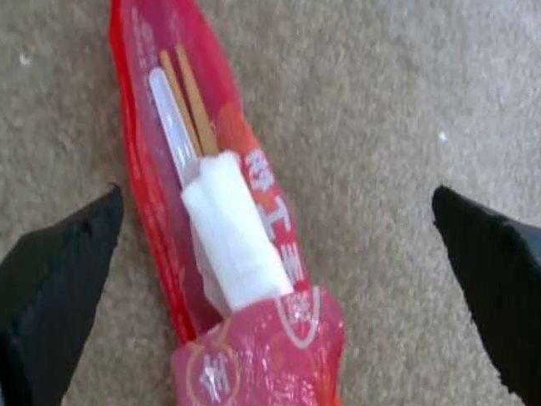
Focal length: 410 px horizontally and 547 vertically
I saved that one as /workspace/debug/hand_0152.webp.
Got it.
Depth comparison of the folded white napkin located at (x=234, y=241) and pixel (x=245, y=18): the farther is pixel (x=245, y=18).
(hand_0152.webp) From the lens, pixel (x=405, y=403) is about 23.5 centimeters away.
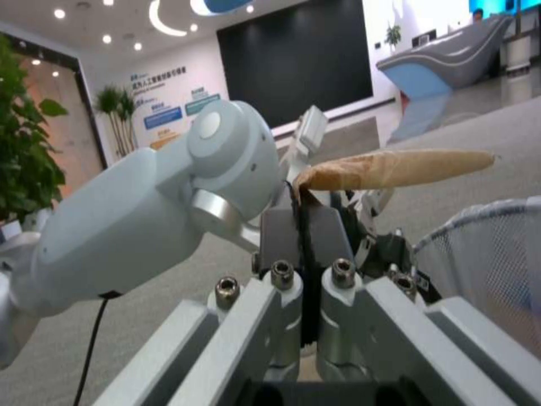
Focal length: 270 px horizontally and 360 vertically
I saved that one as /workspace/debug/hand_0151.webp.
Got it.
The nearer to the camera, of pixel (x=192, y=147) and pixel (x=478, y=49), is pixel (x=192, y=147).
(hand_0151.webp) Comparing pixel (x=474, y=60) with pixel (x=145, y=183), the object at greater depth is pixel (x=474, y=60).
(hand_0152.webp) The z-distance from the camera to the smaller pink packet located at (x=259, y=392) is 13.9 centimeters.
